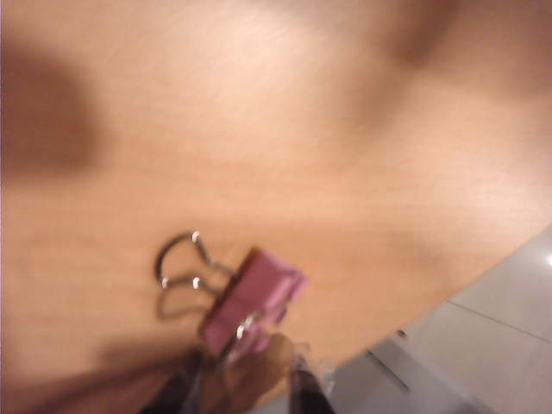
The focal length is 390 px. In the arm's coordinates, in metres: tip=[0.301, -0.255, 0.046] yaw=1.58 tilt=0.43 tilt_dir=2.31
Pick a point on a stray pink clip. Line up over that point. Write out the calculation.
Stray pink clip: pixel (253, 297)
Where the gripper would land: (236, 341)
Error right in the picture ≈ 0.003 m
Error up in the picture ≈ 0.014 m
Picture right, in the arm's axes = (cos(yaw), sin(yaw)) = (cos(1.58), sin(1.58)) = (-0.009, 1.000)
Picture up, in the arm's axes = (-sin(yaw), cos(yaw)) = (-1.000, -0.009)
Move = error right * picture right + error up * picture up = 0.003 * (-0.009, 1.000) + 0.014 * (-1.000, -0.009) = (-0.014, 0.003) m
New position = tip + move = (0.301, -0.255) + (-0.014, 0.003) = (0.287, -0.252) m
Length of the move = sqrt((-0.014)^2 + 0.003^2) = 0.014 m
Lined up before the move (within 0.02 m)? 0.014 < 0.02, so yes
